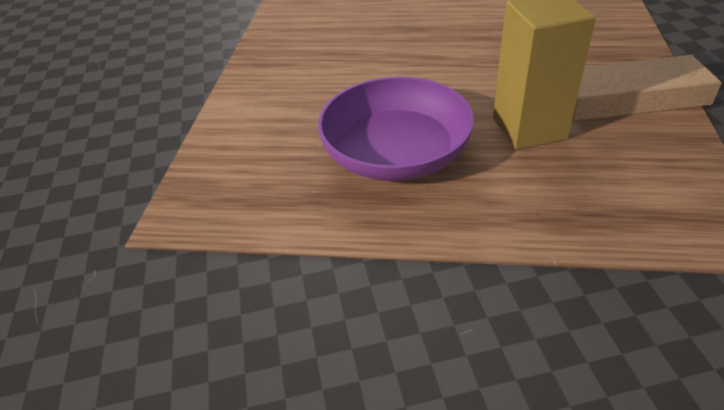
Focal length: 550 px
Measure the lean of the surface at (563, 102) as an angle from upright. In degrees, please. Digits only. 0
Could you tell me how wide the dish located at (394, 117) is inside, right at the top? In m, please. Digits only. 0.076
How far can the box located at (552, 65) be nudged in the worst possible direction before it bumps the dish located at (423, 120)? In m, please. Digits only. 0.019
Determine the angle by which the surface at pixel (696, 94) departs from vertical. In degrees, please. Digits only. 0
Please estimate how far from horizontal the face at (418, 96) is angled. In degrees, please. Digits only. 57
